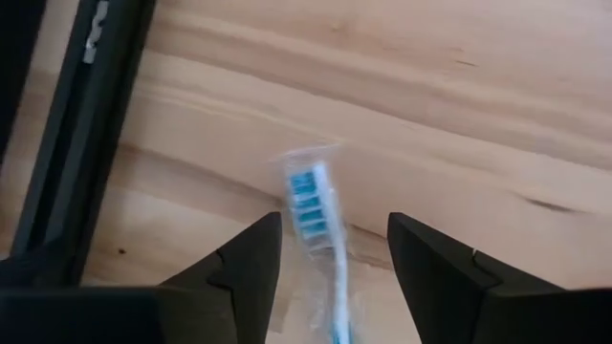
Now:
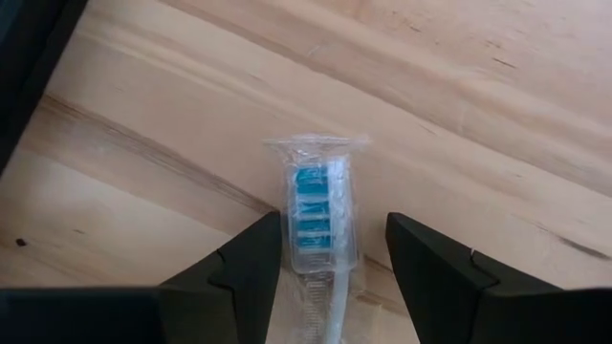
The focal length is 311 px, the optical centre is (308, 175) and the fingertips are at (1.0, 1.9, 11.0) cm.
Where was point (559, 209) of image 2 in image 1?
[523, 176]
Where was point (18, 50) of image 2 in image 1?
[101, 117]
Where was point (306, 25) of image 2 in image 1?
[304, 60]
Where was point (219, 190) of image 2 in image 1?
[251, 195]
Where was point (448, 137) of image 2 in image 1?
[425, 130]
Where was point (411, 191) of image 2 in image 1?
[398, 176]
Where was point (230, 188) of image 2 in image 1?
[259, 193]
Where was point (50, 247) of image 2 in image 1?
[142, 252]
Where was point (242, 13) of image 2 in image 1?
[254, 59]
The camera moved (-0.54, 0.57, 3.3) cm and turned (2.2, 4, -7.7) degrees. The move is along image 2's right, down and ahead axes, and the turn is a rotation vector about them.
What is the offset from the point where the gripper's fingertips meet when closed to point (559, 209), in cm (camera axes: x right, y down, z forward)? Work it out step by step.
Match in image 1: (523, 176)
Lens distortion: small
Corrected for the turn = (523, 176) rotated by (-2.2, -4, 7.7) degrees = (490, 214)
Parallax in x = 490 - 559 = -69 px
Pixels from centre = 490 - 308 = 182 px
Depth = (focal length * move right - pixels from centre * move ahead) / parallax = (311 * (-0.54) - 182 * 3.3) / (-69) = (-167.94 - 600.6) / (-69) = -768.54 / (-69) = 11.1 cm
Right of the camera = (x - centre x) * depth / focal length = (559 - 308) * 11.1 / 311 = 9.0 cm
Down from the camera = (y - centre y) * depth / focal length = (209 - 175) * 11.1 / 311 = 1.2 cm
From the fingertips = (right, down, depth) - fingertips = (9.0, 1.2, 11.1) - (1.0, 1.9, 11.0) = (8.0, -0.7, 0.1) cm
Would the fingertips close on that exact spot? no
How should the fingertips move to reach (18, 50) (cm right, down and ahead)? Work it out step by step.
Match in image 1: (101, 117)
Lens distortion: small
Corrected for the turn = (101, 117) rotated by (-2.2, -4, 7.7) degrees = (80, 97)
Parallax in x = 80 - 18 = 62 px
Pixels from centre = 80 - 308 = -228 px
Depth = (focal length * move right - pixels from centre * move ahead) / parallax = (311 * (-0.54) - (-228) * 3.3) / 62 = (-167.94 - (-752.4)) / 62 = 584.46 / 62 = 9.4 cm
Right of the camera = (x - centre x) * depth / focal length = (18 - 308) * 9.4 / 311 = -8.8 cm
Down from the camera = (y - centre y) * depth / focal length = (50 - 175) * 9.4 / 311 = -3.8 cm
From the fingertips = (right, down, depth) - fingertips = (-8.8, -3.8, 9.4) - (1.0, 1.9, 11.0) = (-9.8, -5.7, -1.6) cm
Would the fingertips close on that exact spot? no
